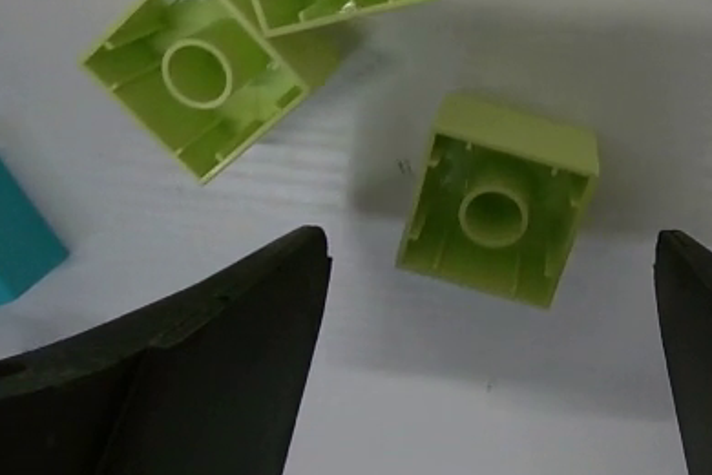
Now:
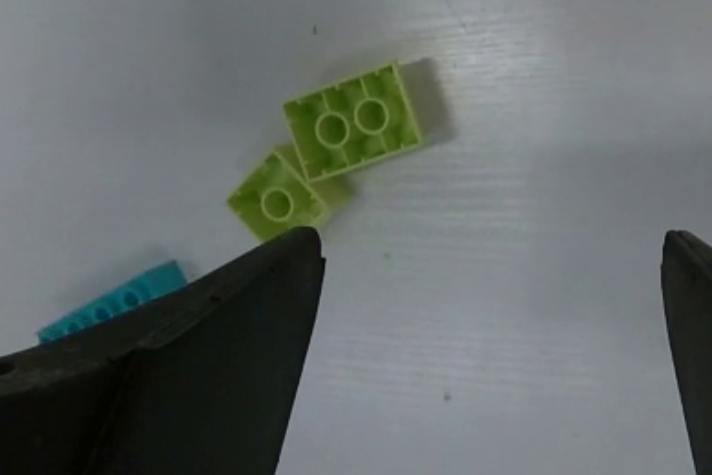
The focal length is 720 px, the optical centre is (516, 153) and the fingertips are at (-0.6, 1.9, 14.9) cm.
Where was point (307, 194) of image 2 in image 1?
[262, 58]
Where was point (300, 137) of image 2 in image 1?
out of view
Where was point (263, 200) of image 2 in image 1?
[166, 61]
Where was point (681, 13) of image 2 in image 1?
out of view
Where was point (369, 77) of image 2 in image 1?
out of view
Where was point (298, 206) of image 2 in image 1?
[240, 76]
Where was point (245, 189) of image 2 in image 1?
[124, 36]
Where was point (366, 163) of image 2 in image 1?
[396, 3]
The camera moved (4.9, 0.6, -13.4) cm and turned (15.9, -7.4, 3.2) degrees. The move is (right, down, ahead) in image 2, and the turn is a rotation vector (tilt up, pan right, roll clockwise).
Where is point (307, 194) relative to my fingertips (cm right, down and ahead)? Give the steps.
Same point in image 1: (262, 58)
Lens distortion: small
Corrected for the turn = (262, 58) rotated by (-15.9, 7.4, -3.2) degrees = (363, 270)
Parallax in y = 270 - 194 = 76 px
Pixels from centre = 270 - 153 = 117 px
Depth = (focal length × move down - pixels from centre × move ahead) / parallax = (720 × 0.6 - 117 × (-13.4)) / 76 = (432 - (-1567.8)) / 76 = 1999.8 / 76 = 26.3 cm
Right of the camera = (x - centre x) × depth / focal length = (307 - 516) × 26.3 / 720 = -7.6 cm
Down from the camera = (y - centre y) × depth / focal length = (194 - 153) × 26.3 / 720 = 1.5 cm
Offset = (right, down, depth) - fingertips = (-7.6, 1.5, 26.3) - (-0.6, 1.9, 14.9) = (-7.0, -0.4, 11.4) cm
Between the fingers? no
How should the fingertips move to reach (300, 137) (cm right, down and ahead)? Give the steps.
Same point in image 1: out of view, so can't triangulate
Depth ≈ 26.0 cm
Right of the camera = (x - centre x) × depth / focal length = (300 - 516) × 26.0 / 720 = -7.8 cm
Down from the camera = (y - centre y) × depth / focal length = (137 - 153) × 26.0 / 720 = -0.6 cm
Offset = (right, down, depth) - fingertips = (-7.8, -0.6, 26.0) - (-0.6, 1.9, 14.9) = (-7.2, -2.5, 11.1) cm
Between the fingers? no
